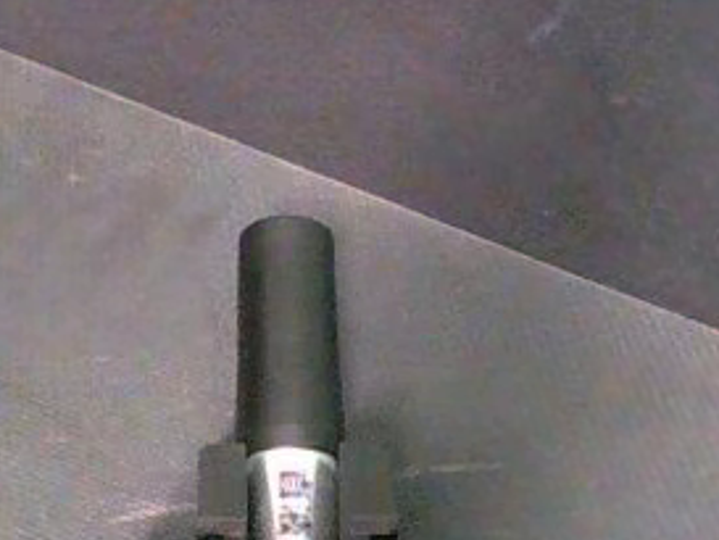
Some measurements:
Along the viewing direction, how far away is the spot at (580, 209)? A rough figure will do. about 9 in
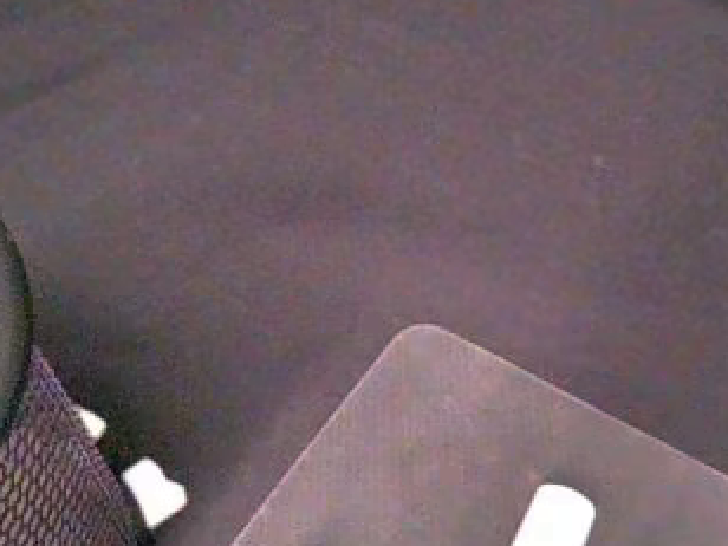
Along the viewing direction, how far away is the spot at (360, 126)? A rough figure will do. about 12 in
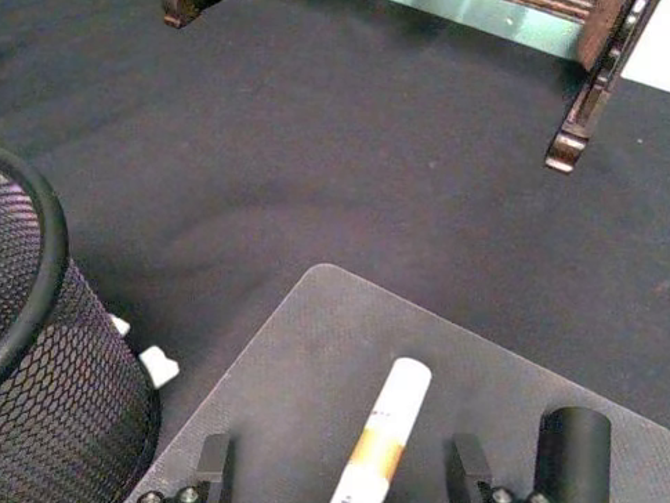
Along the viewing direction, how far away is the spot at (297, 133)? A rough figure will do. about 11 in
